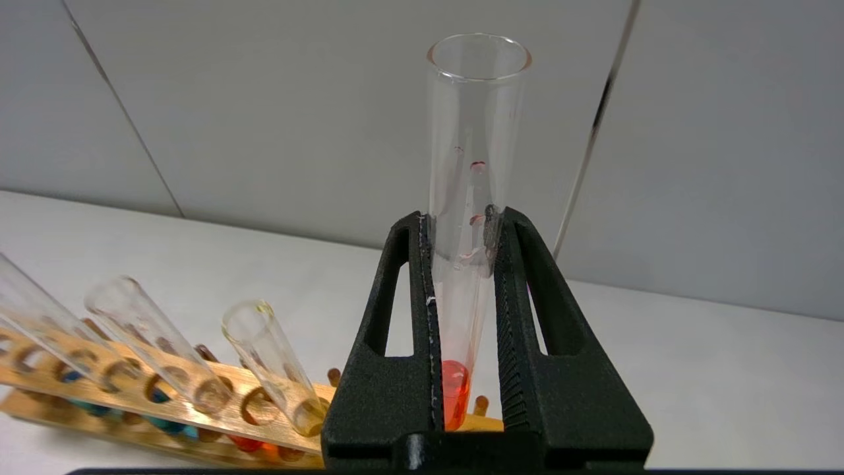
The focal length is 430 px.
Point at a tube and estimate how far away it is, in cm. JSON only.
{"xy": [253, 332], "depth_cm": 15.5}
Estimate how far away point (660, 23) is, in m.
0.24
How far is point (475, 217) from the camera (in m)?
0.11
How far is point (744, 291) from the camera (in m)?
0.37
